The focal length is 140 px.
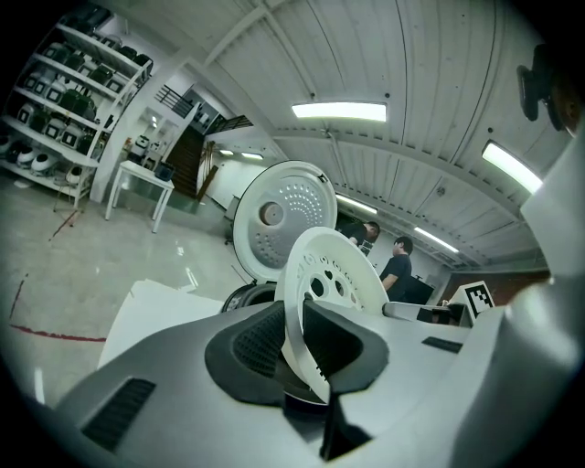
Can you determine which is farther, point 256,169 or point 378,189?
point 256,169

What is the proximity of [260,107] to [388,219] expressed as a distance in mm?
4302

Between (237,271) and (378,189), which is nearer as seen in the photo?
(237,271)

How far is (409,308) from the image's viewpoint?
0.146 m

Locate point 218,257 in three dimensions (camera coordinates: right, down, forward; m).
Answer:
(-1.274, 0.405, 2.178)

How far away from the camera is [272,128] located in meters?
2.676

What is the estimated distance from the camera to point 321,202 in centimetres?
32.1

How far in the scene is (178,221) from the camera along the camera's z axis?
2.274 metres

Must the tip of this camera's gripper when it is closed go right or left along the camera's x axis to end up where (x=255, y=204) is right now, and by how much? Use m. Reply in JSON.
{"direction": "left", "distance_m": 0.070}

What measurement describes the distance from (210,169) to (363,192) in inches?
183.67

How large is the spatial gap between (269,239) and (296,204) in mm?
90

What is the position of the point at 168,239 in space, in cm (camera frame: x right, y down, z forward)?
(-191.2, 8.2, 169.1)

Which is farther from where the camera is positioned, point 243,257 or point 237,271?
point 237,271

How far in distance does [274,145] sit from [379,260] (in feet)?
14.946

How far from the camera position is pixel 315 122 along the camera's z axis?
78.97 inches

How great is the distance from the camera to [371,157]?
6.880 feet

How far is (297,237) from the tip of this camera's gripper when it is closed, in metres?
0.208

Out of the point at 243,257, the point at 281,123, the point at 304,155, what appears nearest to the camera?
the point at 243,257

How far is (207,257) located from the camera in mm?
1979

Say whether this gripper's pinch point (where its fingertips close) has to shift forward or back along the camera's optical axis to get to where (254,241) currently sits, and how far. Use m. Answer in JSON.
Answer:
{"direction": "forward", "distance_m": 0.135}

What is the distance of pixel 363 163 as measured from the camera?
93.46 inches

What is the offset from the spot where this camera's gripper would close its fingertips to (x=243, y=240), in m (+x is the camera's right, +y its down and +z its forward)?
(-0.091, -0.042, 0.111)

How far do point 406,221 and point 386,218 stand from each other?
0.706 m

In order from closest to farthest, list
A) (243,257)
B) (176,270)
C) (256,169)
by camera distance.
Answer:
(243,257) → (176,270) → (256,169)

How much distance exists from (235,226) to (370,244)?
479.1 centimetres

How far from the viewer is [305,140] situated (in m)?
2.345

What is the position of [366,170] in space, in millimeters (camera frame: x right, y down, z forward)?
(1504, -1313, 2522)
